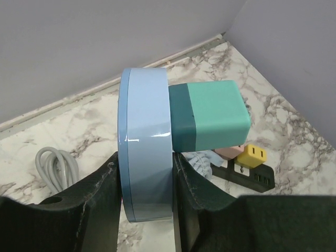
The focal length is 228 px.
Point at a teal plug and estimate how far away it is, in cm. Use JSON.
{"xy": [213, 115], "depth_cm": 12.6}
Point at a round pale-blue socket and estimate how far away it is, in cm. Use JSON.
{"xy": [144, 131], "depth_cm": 11.5}
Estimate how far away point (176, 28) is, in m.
0.505
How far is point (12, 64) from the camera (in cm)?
28.6
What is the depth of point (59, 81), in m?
0.374
